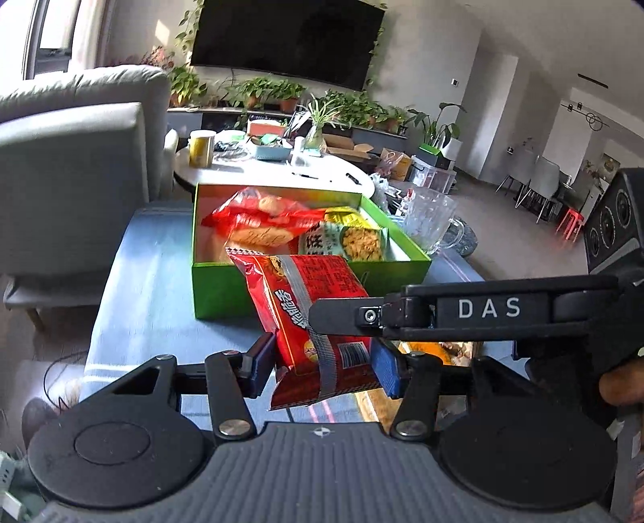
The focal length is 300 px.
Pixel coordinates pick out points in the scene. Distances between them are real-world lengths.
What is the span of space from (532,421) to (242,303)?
0.899 ft

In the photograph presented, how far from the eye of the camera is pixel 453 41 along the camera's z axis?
2.440 m

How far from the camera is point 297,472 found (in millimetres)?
47

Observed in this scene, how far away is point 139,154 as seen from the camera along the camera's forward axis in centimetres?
42.1

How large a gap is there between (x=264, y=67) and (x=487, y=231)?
7.968ft

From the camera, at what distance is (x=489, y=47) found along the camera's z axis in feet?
9.027

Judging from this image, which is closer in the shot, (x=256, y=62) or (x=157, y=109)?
(x=157, y=109)

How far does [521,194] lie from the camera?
3750 mm

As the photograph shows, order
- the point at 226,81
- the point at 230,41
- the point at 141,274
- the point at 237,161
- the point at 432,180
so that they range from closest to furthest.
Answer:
the point at 141,274, the point at 237,161, the point at 230,41, the point at 226,81, the point at 432,180

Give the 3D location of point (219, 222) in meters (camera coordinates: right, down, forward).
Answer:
(-0.131, -0.060, 0.370)

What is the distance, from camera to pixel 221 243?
14.09 inches

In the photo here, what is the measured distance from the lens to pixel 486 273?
182.0 centimetres

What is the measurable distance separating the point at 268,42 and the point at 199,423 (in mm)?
2641

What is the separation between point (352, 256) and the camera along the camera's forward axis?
0.374m

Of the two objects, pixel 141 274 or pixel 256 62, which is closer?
pixel 141 274

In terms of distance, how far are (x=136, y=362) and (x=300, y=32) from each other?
269.1cm

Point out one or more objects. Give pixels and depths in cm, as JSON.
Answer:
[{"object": "red snack bag", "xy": [283, 338], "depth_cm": 13.6}]

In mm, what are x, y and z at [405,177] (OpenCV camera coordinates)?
(845, -923, 2851)
